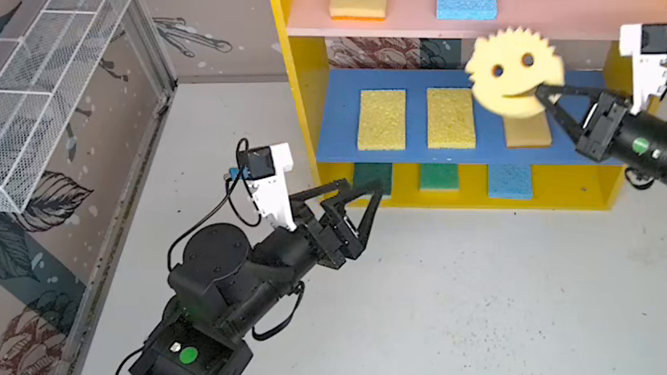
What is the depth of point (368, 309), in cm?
91.7
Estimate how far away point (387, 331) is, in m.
0.892
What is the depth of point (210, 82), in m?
1.256
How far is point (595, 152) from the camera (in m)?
0.580
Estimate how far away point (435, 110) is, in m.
0.966
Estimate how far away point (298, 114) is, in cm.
84.6
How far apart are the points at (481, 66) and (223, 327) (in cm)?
37.0
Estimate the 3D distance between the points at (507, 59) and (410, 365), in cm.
48.7
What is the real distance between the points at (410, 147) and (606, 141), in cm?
41.1
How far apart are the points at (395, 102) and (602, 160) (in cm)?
46.6
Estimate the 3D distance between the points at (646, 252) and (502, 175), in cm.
27.1
